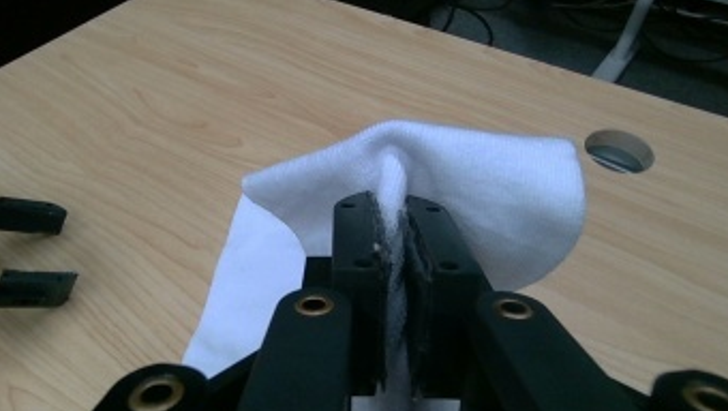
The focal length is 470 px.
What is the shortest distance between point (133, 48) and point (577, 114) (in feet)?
1.427

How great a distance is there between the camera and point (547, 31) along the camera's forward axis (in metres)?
1.642

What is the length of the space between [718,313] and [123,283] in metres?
0.363

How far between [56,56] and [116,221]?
0.262 m

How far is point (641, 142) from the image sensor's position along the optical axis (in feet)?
1.219

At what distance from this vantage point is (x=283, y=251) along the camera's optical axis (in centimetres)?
30.7

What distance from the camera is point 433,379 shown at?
80 millimetres

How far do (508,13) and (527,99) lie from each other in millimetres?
1497

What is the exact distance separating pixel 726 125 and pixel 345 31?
13.69 inches

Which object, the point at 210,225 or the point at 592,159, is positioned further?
the point at 592,159

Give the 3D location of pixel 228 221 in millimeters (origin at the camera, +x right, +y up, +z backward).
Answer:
(-96, -11, -326)

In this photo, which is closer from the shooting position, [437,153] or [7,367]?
[437,153]

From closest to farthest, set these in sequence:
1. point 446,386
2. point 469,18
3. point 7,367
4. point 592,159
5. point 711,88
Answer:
point 446,386 → point 7,367 → point 592,159 → point 711,88 → point 469,18

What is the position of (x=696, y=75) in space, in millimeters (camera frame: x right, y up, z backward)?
(1013, 394, -1454)

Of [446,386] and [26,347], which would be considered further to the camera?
[26,347]

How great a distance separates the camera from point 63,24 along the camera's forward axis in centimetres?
76.2

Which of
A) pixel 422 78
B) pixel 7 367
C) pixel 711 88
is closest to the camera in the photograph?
pixel 7 367

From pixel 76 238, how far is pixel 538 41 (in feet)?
5.269

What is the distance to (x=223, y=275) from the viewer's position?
0.968 ft

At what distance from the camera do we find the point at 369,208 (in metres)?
0.099

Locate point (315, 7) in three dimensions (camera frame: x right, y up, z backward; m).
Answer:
(-0.054, 0.221, -0.524)

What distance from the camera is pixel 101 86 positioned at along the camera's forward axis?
1.437ft

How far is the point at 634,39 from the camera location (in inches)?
57.17
